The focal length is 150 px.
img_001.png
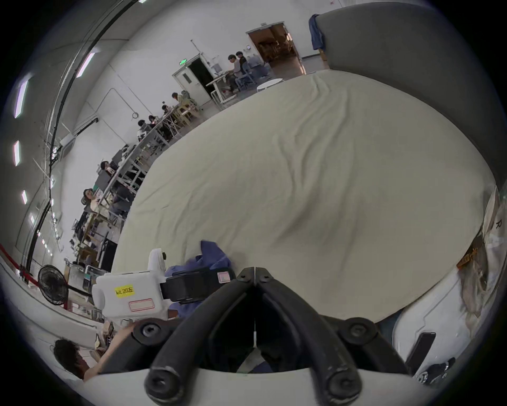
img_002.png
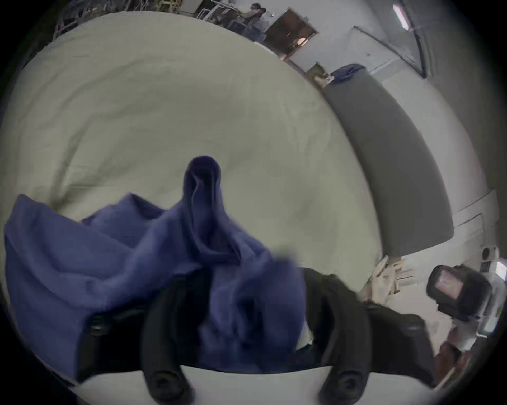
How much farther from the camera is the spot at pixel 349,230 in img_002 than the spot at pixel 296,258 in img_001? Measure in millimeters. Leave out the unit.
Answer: 92
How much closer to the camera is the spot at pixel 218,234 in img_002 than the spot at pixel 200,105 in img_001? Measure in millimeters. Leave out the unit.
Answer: 5496
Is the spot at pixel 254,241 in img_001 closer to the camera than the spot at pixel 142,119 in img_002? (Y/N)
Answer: N
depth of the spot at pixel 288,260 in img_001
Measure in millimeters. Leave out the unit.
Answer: 272
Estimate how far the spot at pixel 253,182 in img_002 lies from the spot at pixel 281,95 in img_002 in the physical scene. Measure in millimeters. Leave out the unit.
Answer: 368
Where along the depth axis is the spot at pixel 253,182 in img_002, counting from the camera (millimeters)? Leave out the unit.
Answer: 196
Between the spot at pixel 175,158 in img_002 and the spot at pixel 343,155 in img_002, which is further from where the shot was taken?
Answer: spot at pixel 343,155 in img_002
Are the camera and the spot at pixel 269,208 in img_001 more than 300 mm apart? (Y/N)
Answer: Y
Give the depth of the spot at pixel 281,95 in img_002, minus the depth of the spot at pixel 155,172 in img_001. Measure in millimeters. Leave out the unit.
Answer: -693
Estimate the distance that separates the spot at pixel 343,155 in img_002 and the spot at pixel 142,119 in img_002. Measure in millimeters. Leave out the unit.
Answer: 703
